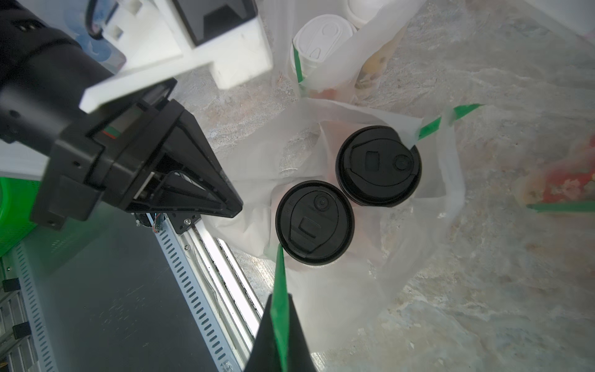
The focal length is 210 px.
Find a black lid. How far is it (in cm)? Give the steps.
Pixel: (315, 212)
Edges: (275, 222), (354, 222)
Apparent size = 354 - 275 = 79 px
Real size ~ 8.7 cm
Depth = focal length * real size / apparent size = 210 * 8.7 / 79 = 23.1 cm
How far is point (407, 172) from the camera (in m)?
0.220
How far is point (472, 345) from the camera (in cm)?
31.9
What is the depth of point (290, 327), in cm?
7.2
